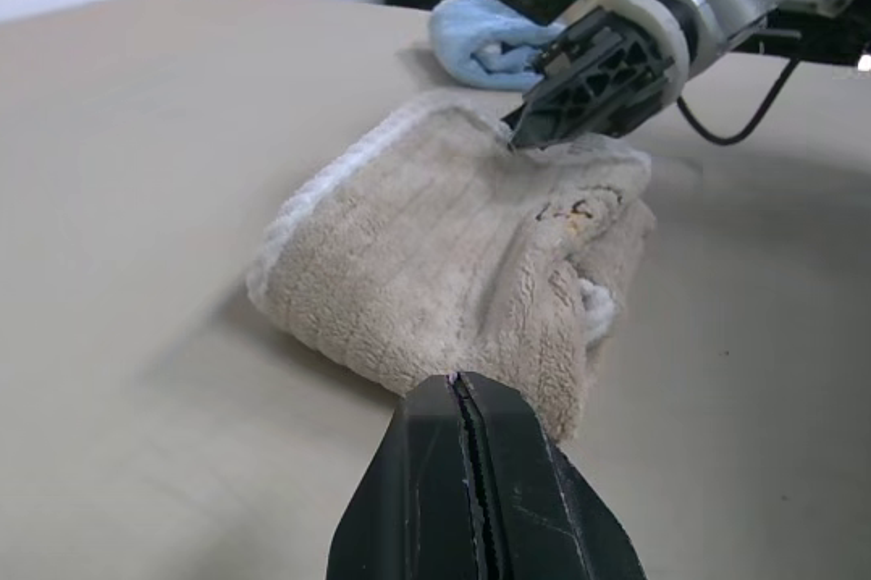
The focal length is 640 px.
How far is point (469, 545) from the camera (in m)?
0.062
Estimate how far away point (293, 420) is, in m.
0.172
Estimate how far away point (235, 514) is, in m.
0.147
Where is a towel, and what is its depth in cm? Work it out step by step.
Location: (441, 249)
Endpoints: (303, 189), (618, 309)
Apparent span = √((618 - 303)² + (309 - 189)²) = 337 px
Real span ≈ 10.8 cm
Distance from the camera = focal length · real span / apparent span = 640 · 10.8 / 337 = 20.5 cm
